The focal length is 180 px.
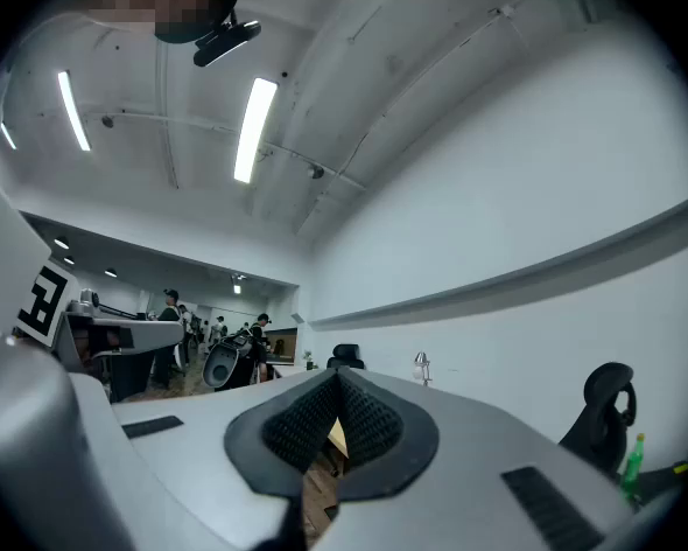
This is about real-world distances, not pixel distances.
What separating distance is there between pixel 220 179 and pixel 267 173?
1.116 m

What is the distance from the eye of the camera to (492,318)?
0.881 m

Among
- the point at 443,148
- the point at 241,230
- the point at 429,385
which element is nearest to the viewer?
the point at 429,385

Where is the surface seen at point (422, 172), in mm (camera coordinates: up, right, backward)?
(963, 735, -1453)

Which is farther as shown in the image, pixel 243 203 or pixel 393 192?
pixel 243 203

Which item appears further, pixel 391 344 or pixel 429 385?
pixel 391 344

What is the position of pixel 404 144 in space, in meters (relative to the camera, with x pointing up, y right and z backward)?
(1.460, 0.675, -1.673)

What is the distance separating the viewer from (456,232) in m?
1.079

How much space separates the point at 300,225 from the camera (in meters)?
3.178

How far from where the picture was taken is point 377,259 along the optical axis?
5.745 ft

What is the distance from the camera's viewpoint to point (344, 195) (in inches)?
95.99

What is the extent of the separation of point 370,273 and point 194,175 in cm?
338.9

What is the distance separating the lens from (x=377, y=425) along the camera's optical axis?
6.0cm

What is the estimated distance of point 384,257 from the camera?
166.7cm

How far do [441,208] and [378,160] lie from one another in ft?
3.756

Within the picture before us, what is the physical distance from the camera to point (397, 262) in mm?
1503

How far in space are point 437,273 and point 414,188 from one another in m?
0.877

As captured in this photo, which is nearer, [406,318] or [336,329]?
[406,318]

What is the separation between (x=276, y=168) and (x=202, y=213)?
170.3 centimetres

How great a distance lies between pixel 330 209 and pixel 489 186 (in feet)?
7.232

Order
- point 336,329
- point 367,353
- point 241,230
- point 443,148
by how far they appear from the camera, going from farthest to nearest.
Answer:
point 241,230, point 336,329, point 367,353, point 443,148

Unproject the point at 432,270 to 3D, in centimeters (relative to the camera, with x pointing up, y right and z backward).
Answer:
(4.1, 62.6, -118.9)

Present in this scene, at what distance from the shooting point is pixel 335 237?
9.069ft
